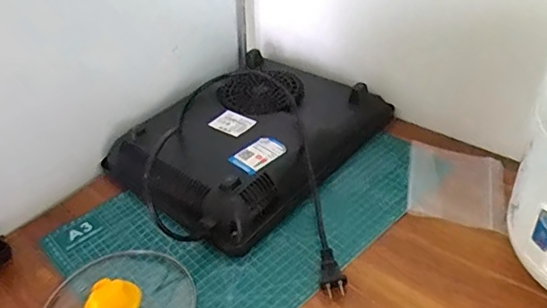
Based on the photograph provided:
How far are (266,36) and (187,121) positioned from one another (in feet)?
0.784

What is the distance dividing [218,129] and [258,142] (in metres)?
0.075

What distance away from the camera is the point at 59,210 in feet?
2.223

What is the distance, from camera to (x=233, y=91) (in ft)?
2.455

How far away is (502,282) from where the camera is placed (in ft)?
1.687

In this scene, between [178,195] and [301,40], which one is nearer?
[178,195]

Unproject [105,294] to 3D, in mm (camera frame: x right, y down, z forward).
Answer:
(-169, 141, 504)

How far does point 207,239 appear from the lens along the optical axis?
1.924 feet

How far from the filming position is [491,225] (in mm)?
576

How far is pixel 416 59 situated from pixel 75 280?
1.796 ft

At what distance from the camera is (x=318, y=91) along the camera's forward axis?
0.807 m

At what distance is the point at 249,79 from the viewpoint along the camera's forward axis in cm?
76.1

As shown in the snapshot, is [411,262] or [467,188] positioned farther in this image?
[467,188]

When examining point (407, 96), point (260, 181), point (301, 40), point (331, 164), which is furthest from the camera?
point (301, 40)

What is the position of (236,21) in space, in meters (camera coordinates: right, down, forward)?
(-0.062, -0.222, 0.843)

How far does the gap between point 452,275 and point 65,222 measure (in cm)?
47.6

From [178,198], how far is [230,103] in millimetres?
175

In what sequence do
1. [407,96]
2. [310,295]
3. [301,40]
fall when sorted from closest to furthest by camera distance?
[310,295] < [407,96] < [301,40]

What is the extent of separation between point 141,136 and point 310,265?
0.996ft

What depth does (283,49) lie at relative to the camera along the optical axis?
84.6 centimetres

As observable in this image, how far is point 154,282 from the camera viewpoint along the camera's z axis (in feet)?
1.853

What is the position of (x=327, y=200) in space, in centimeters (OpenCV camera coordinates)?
(6.6, 5.7, 61.8)

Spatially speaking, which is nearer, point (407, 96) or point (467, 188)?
point (467, 188)
